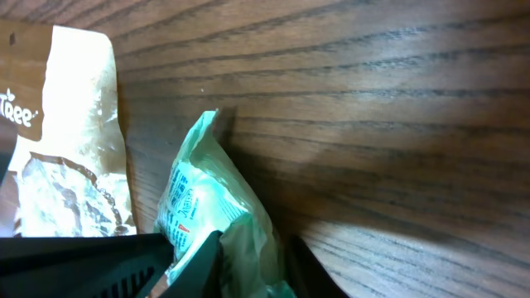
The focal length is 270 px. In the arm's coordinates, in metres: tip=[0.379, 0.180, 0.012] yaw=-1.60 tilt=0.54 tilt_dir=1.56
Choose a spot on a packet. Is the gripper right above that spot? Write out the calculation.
Packet: at (209, 203)
Where the gripper would land: (287, 215)
Error right in the image ≈ -0.016 m
Error up in the image ≈ 0.017 m
Image right, in the arm's axes = (cos(yaw), sin(yaw)) = (cos(-1.60), sin(-1.60)) = (-0.029, -1.000)
Image up, in the arm's axes = (-sin(yaw), cos(yaw)) = (1.000, -0.029)
Move = error right × image right + error up × image up = -0.016 × (-0.029, -1.000) + 0.017 × (1.000, -0.029) = (0.017, 0.016) m
Goal = tip + move = (0.379, 0.180) + (0.017, 0.016) = (0.396, 0.196) m
Length of the move = √(0.017² + 0.016²) = 0.023 m
Lined up (within 0.02 m)? 0.023 ≥ 0.02, so no
